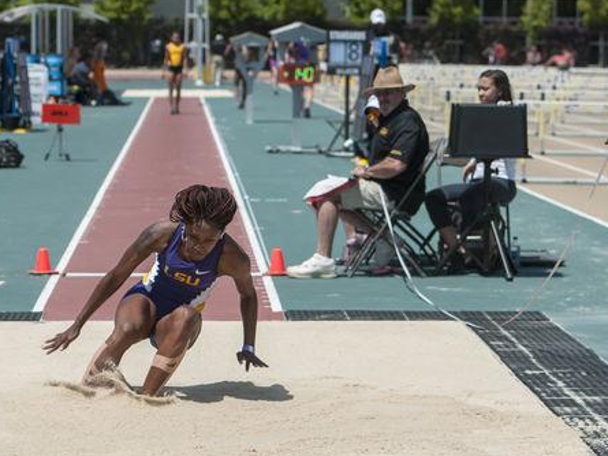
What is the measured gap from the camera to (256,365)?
8.20 meters

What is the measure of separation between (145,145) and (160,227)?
19.9 meters

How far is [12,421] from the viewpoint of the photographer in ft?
25.4

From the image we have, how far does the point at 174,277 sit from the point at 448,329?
9.14ft

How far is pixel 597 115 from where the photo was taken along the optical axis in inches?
1563

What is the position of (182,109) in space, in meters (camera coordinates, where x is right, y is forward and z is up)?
(-2.87, 40.94, 2.79)

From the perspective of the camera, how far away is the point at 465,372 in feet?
30.4

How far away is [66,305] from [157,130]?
21180 mm

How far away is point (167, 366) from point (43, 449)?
1056mm

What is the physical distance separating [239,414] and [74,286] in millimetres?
4483

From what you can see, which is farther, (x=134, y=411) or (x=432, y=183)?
(x=432, y=183)

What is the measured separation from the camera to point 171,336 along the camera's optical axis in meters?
8.16

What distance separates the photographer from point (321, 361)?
9475mm

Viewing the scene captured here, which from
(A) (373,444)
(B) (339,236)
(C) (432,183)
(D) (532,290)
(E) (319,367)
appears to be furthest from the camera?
(C) (432,183)

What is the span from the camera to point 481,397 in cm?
857

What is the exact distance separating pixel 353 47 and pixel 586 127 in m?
11.3

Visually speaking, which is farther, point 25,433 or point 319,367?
point 319,367

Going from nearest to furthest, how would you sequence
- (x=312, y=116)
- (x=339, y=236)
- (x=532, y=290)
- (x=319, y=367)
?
(x=319, y=367) < (x=532, y=290) < (x=339, y=236) < (x=312, y=116)

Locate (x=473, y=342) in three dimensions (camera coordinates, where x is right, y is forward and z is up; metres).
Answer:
(0.99, 10.15, -0.67)

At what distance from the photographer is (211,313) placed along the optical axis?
11.2 m

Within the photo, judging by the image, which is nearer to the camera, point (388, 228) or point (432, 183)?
point (388, 228)

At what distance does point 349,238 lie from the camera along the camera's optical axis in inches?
524

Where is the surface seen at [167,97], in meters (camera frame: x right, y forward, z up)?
(-3.79, 48.06, 3.62)
